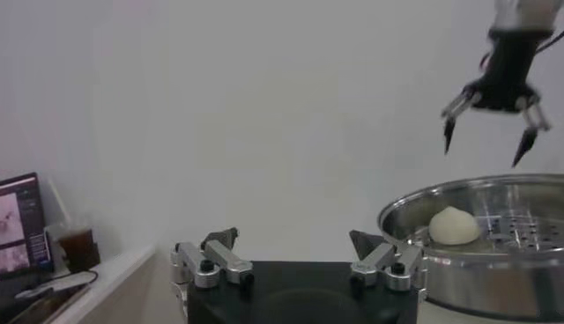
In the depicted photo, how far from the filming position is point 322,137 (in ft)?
2.22

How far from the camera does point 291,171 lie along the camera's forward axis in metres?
0.69

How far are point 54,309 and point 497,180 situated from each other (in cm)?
77.8

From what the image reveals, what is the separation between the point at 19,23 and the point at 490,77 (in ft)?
3.19

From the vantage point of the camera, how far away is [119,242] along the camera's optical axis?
2.408ft

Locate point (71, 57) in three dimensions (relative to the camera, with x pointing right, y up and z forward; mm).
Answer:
(-505, 252, 685)

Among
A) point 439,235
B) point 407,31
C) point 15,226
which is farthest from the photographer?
point 15,226

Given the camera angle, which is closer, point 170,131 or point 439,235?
point 439,235

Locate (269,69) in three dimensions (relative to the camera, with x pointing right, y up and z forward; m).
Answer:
(-0.032, 0.216, 0.665)

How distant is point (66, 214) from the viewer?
2.387ft

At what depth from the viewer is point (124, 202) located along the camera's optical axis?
2.365 ft

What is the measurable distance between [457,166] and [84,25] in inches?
36.77

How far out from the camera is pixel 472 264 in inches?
11.98

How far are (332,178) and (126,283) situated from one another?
585 mm

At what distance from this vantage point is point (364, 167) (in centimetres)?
68.0

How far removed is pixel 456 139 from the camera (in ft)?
2.16

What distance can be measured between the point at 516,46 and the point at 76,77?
858 millimetres

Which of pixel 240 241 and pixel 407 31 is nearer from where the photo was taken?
pixel 407 31

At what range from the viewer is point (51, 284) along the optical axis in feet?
2.00

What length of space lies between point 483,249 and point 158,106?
2.313ft

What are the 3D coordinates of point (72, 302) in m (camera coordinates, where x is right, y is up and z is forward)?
(-0.361, -0.238, 0.491)

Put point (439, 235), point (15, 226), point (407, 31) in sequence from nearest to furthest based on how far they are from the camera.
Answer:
point (439, 235)
point (407, 31)
point (15, 226)

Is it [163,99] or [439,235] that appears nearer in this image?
[439,235]
